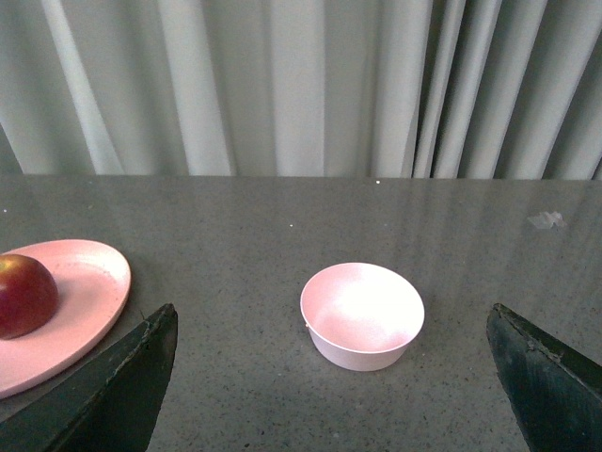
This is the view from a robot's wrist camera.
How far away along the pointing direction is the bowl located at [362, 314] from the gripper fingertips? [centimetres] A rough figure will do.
25 cm
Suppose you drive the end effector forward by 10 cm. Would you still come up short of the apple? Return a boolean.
true
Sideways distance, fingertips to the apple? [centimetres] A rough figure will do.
left: 29 cm
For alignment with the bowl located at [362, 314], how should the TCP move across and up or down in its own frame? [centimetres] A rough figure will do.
right: 6 cm, down: 23 cm
